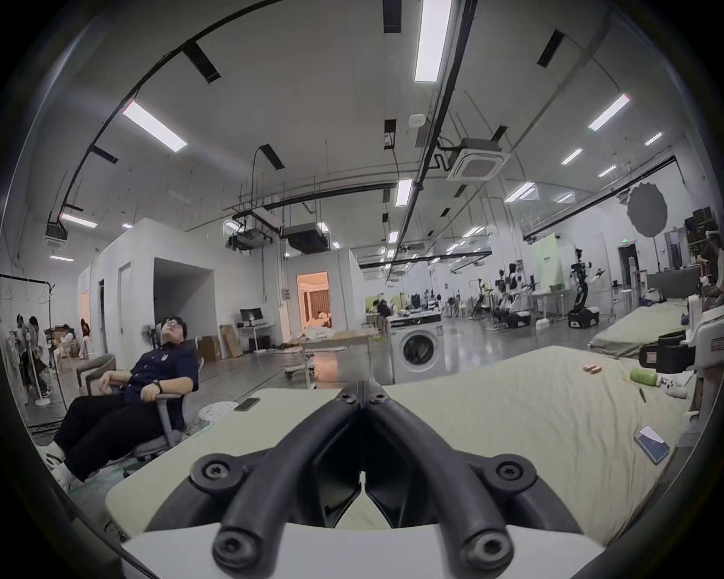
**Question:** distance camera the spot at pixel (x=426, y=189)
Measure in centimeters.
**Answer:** The spot at pixel (x=426, y=189) appears at a camera distance of 776.6 centimeters.

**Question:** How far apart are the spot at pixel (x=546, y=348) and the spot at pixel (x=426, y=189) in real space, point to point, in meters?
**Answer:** The distance from the spot at pixel (x=546, y=348) to the spot at pixel (x=426, y=189) is 8.164 meters.

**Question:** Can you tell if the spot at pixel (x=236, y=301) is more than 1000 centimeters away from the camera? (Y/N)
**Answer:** N

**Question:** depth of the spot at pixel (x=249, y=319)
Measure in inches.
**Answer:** From the viewpoint of this photo, the spot at pixel (x=249, y=319) is 221.1 inches away.

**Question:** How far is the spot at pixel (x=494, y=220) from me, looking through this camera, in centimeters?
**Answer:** The spot at pixel (x=494, y=220) sits 647.6 centimeters from the camera.

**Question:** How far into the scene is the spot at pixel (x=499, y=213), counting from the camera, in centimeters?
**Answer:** The spot at pixel (x=499, y=213) sits 645.3 centimeters from the camera.

